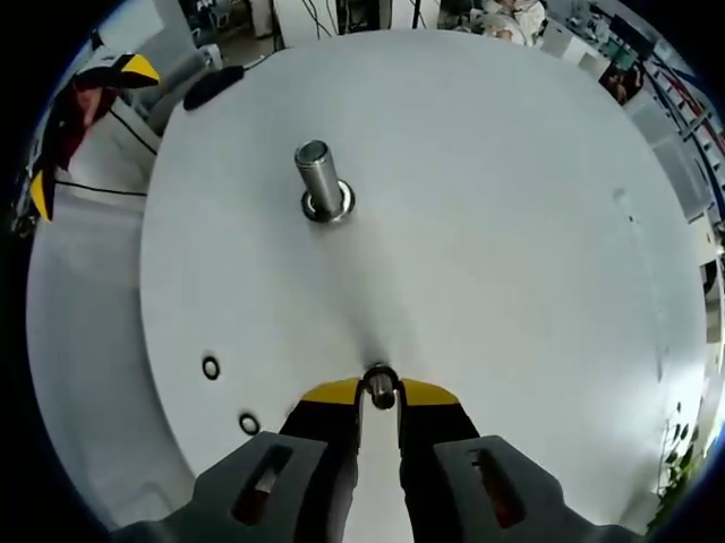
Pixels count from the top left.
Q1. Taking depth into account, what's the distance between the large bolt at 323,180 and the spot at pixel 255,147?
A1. It's about 5.3 inches.

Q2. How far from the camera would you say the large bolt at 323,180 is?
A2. Around 4.7 inches.

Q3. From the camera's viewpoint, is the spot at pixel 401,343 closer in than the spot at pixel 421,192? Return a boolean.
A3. true

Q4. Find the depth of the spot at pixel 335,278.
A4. Depth: 6.3 inches.

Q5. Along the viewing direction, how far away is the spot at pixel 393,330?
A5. Close to 5.9 inches.

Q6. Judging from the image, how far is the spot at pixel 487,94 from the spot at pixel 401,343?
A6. It's about 12.0 inches.

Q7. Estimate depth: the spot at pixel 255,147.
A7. The camera is 7.5 inches from the spot at pixel 255,147.

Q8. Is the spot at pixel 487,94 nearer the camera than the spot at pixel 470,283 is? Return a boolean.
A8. false

